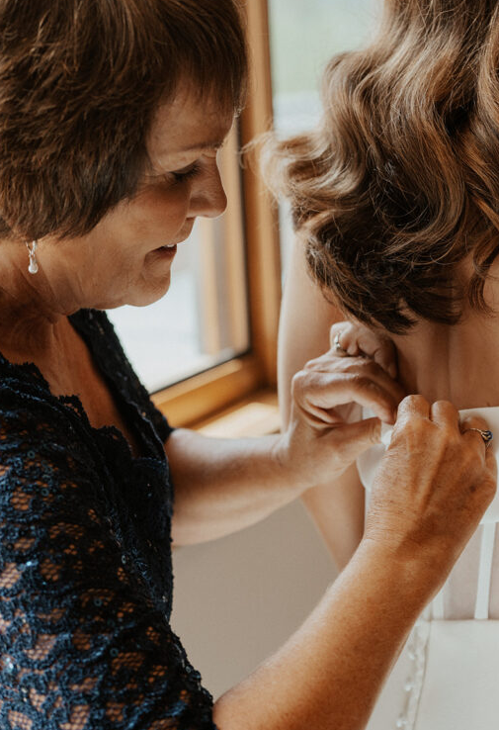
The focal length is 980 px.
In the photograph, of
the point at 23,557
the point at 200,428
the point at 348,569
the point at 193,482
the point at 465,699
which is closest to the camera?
the point at 23,557

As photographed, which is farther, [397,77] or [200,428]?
[200,428]

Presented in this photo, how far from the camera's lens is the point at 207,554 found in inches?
68.8

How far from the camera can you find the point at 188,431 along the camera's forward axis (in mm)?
1493

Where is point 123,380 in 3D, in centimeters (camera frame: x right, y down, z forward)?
(-17, 2, 131)

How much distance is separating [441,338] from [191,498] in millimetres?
460

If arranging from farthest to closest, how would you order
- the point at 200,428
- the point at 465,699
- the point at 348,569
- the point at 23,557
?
the point at 200,428 → the point at 465,699 → the point at 348,569 → the point at 23,557

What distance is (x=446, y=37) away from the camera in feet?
3.25

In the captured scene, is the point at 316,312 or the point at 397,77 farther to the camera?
the point at 316,312

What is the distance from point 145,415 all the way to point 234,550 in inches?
22.5

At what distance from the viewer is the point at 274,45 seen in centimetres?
220

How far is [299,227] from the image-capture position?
121 centimetres

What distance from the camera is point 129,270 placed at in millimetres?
990

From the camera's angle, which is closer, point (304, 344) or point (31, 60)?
point (31, 60)

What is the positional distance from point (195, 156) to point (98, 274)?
163 mm

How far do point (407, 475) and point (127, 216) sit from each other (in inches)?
14.7

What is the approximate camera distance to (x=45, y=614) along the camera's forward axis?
0.75 meters

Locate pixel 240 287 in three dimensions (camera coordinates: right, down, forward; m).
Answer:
(-0.02, -0.18, 2.29)

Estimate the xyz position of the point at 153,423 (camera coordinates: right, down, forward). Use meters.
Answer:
(-0.14, 0.08, 1.40)

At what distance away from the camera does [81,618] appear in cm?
75

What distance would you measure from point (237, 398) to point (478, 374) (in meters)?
1.19

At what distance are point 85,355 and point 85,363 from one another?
0.02m

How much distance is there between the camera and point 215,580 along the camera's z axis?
177 centimetres
